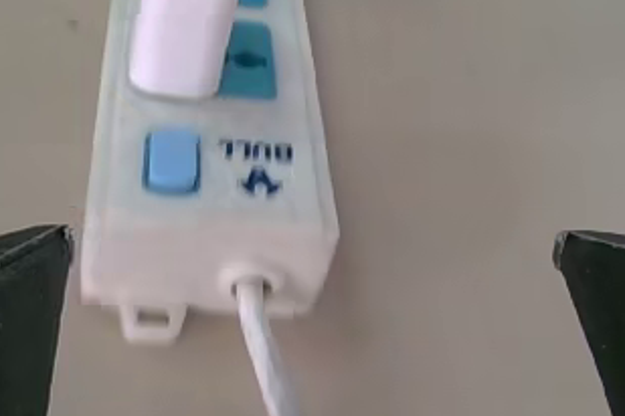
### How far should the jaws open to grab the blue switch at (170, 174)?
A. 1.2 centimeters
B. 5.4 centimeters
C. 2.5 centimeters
A

